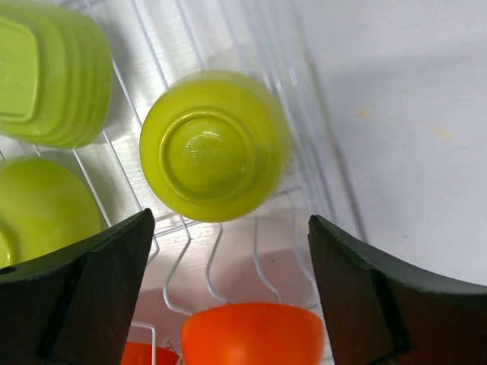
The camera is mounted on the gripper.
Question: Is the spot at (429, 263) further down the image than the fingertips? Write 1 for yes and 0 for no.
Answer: 1

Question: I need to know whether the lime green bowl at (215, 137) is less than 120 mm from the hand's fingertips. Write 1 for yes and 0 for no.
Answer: 1

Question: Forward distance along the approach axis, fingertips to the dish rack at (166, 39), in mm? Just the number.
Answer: 155

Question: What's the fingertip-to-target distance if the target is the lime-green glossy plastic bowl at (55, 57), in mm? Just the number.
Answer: 149

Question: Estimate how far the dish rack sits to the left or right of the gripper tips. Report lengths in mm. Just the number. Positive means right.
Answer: -56

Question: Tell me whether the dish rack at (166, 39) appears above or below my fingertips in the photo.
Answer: above

